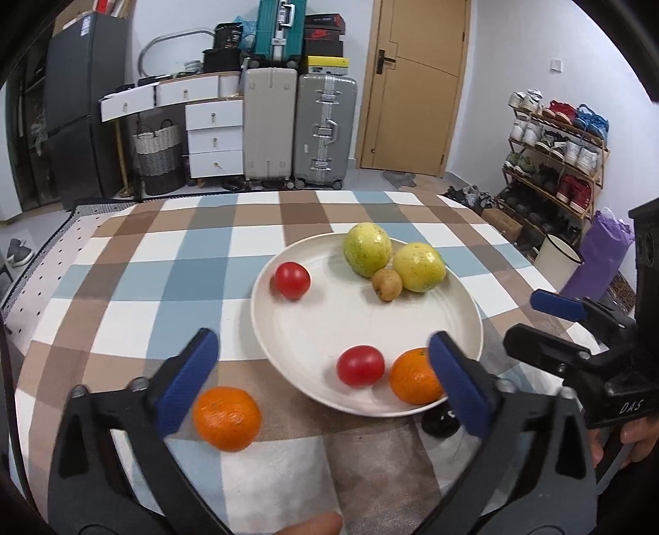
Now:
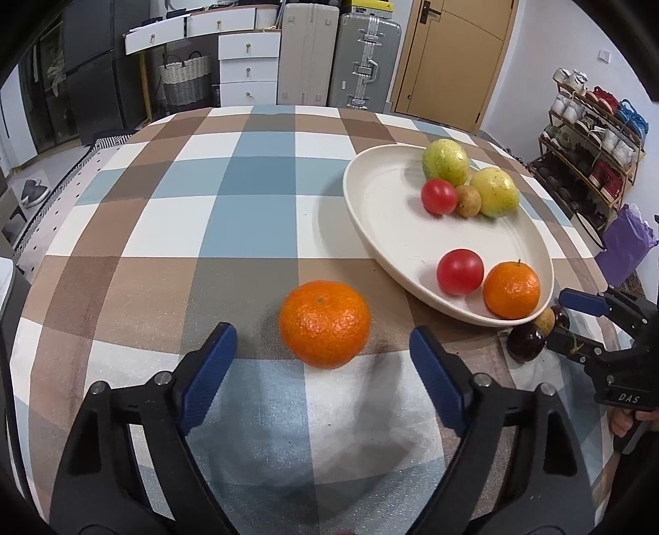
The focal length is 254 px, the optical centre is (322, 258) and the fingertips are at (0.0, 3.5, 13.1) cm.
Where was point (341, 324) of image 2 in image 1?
[229, 423]
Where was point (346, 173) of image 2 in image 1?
[258, 280]
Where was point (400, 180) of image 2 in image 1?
[322, 270]
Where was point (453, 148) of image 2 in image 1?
[370, 233]
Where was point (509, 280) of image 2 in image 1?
[409, 372]
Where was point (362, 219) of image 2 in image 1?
[265, 327]
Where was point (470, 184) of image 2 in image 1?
[392, 266]
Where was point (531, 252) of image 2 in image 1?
[463, 319]
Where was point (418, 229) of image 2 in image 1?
[332, 322]
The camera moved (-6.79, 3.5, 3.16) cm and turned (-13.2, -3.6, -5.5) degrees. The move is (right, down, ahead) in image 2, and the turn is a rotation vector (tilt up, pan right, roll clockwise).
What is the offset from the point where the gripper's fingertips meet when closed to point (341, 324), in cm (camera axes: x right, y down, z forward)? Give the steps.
In image 1: (229, 423)
Lens distortion: too large to triangulate
Depth ≈ 12.0 cm
Right of the camera = (x − centre x) × depth / focal length = (341 − 322) × 12.0 / 254 = 0.9 cm
Down from the camera = (y − centre y) × depth / focal length = (324 − 258) × 12.0 / 254 = 3.1 cm
From the fingertips = (right, down, depth) − fingertips = (0.9, 3.1, 12.0) − (0.0, 3.5, 13.1) = (0.9, -0.4, -1.1) cm
Would closing now pinch that exact spot? yes
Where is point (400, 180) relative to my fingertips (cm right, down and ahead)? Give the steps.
In image 1: (322, 270)
Lens distortion: too large to triangulate
Depth ≈ 26.7 cm
Right of the camera ≈ 8.7 cm
Down from the camera ≈ -8.7 cm
From the fingertips = (right, down, depth) − fingertips = (8.7, -8.7, 26.7) − (0.0, 3.5, 13.1) = (8.7, -12.2, 13.6) cm
Would closing now pinch that exact spot? no
